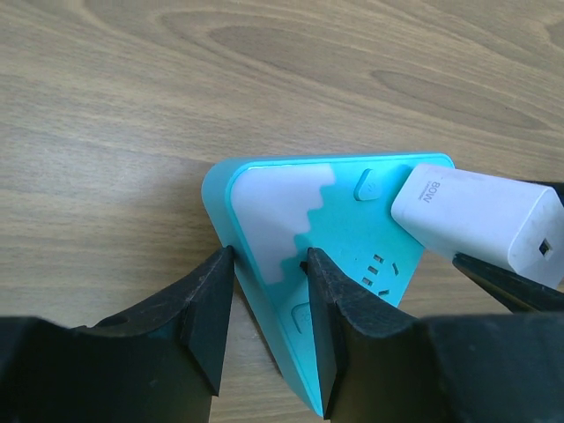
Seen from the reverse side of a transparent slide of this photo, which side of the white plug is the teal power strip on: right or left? Right
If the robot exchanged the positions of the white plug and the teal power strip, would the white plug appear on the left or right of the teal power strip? Left
